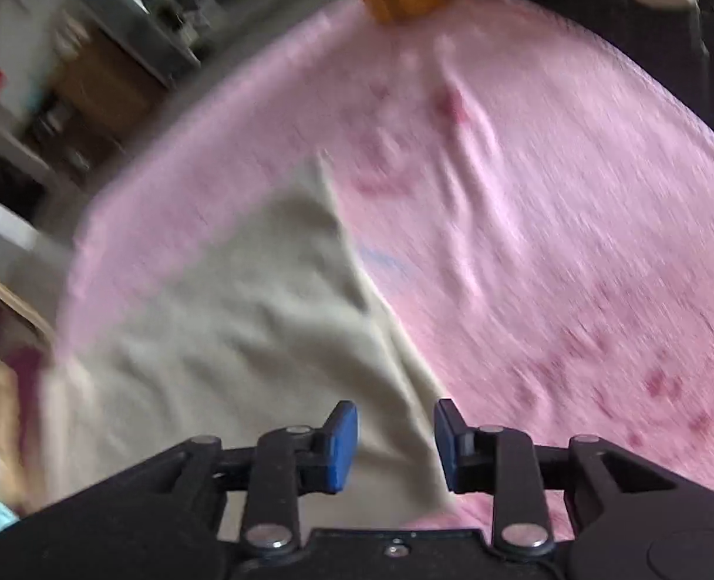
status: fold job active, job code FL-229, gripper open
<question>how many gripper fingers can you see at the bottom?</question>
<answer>two fingers</answer>
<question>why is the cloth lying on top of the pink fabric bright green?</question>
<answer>it isn't bright green, it's a greyish beige.</answer>
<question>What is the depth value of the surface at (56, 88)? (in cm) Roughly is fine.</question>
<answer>Roughly 170 centimeters from the viewpoint.</answer>
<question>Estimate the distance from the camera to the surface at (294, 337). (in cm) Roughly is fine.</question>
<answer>Roughly 26 centimeters.</answer>
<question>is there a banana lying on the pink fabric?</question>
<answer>no, there's no banana on it.</answer>
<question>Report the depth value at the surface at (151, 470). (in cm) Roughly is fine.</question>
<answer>The camera is 7 centimeters from the surface at (151, 470).</answer>
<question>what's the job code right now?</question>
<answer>it's FL-229</answer>
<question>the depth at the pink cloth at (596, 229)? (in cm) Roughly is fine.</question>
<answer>That's 19 centimeters.</answer>
